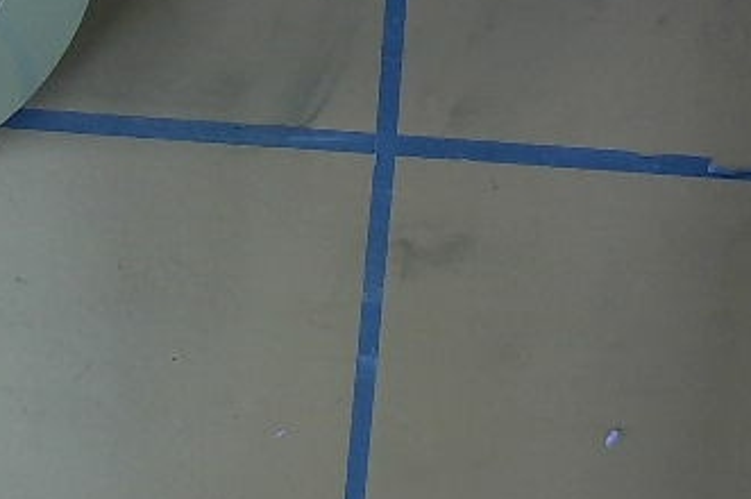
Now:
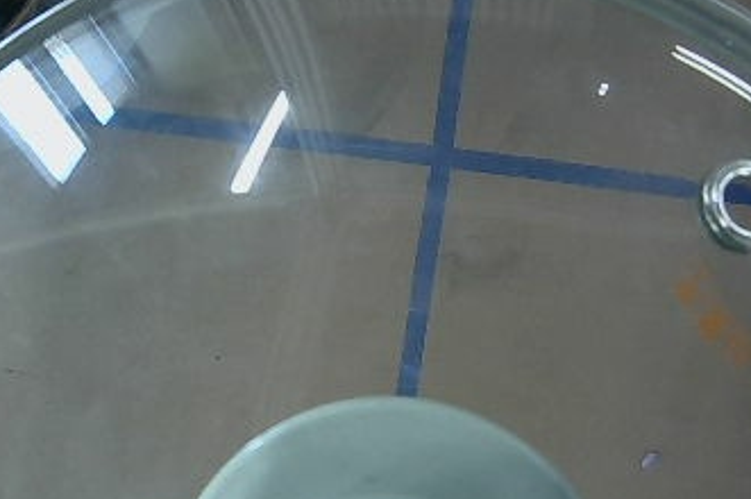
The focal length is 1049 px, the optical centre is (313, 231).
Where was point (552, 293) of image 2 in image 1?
[505, 277]
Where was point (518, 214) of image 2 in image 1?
[466, 199]
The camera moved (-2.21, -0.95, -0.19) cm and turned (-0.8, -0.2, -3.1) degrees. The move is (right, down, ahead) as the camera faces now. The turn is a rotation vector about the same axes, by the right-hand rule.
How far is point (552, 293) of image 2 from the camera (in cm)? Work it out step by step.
In image 1: (505, 277)
Lens distortion: small
Without the rotation = (505, 277) rotated by (0.8, 0.2, 3.1) degrees = (506, 273)
Shift in x = 506 - 552 = -46 px
Pixels from centre = 506 - 313 = 193 px
Depth = (focal length * move right - pixels from centre * move ahead) / shift = (1049 * (-2.21) - 193 * (-0.19)) / (-46) = (-2318.29 - (-36.67)) / (-46) = -2281.62 / (-46) = 49.6 cm
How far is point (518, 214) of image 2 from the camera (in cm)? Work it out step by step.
In image 1: (466, 199)
Lens distortion: small
Without the rotation = (466, 199) rotated by (0.8, 0.2, 3.1) degrees = (472, 193)
Shift in x = 472 - 518 = -46 px
Pixels from centre = 472 - 313 = 159 px
Depth = (focal length * move right - pixels from centre * move ahead) / shift = (1049 * (-2.21) - 159 * (-0.19)) / (-46) = (-2318.29 - (-30.21)) / (-46) = -2288.08 / (-46) = 49.7 cm
